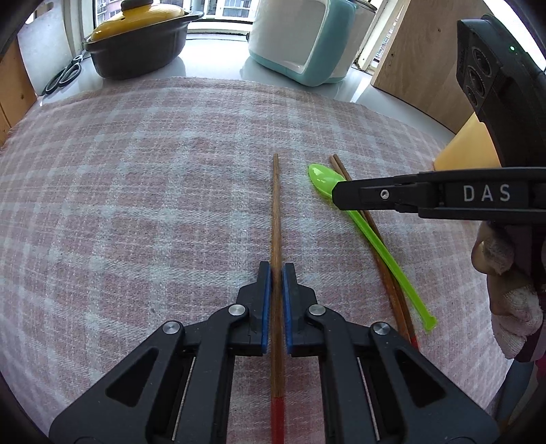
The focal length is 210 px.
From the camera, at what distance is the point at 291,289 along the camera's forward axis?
9.3 cm

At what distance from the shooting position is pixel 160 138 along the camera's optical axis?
6.09 inches

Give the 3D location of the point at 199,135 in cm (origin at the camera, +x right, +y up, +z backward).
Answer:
(-6.4, 6.9, -16.4)

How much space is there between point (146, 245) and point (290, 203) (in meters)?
0.105

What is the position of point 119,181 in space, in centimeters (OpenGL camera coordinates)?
(-11.9, 2.6, -12.9)

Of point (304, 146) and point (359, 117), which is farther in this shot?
point (359, 117)

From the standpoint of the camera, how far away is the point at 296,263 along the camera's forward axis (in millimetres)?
135

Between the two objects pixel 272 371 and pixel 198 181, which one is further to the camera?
pixel 198 181

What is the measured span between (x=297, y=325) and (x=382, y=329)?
3.3cm

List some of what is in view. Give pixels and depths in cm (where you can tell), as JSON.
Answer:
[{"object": "table", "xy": [212, 65], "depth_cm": 23.4}, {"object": "orange cup", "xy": [467, 150]}, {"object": "pink checked cloth", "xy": [137, 205], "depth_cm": 12.6}, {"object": "single chopstick", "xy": [275, 212], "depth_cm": 14.5}, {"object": "teal-and-white container", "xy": [300, 38], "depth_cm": 18.6}]

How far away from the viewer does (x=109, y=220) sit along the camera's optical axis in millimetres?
115

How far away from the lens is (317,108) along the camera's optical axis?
0.734ft

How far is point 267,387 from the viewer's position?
0.095 metres

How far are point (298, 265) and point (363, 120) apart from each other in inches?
8.38

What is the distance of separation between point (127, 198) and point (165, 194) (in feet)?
0.101

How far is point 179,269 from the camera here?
11.6cm

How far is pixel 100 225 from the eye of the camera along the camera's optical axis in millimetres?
112

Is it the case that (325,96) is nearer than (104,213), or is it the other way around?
(104,213)
